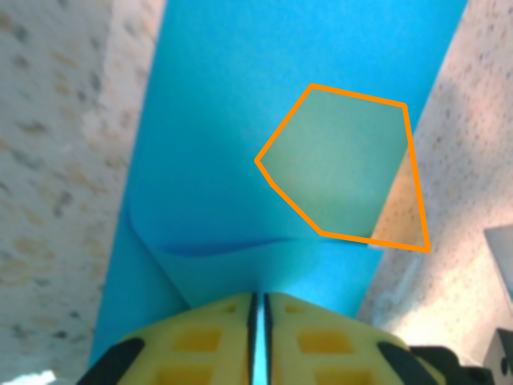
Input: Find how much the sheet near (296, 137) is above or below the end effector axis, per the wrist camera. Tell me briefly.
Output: It's 4.8 centimetres up.
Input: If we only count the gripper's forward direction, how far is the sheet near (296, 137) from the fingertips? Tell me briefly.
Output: 1.4 centimetres along the approach axis.
